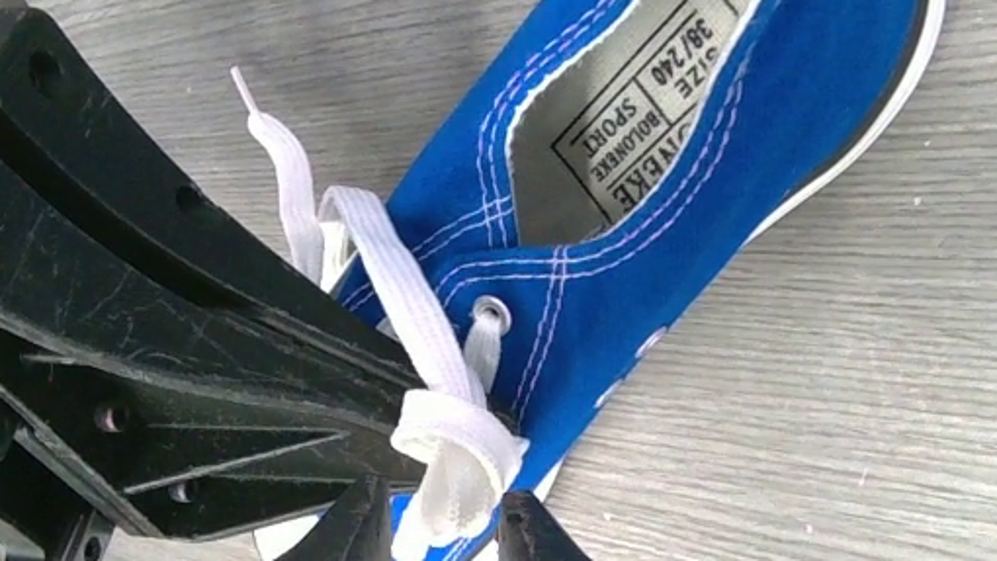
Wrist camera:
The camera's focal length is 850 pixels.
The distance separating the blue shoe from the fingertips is 90 mm.
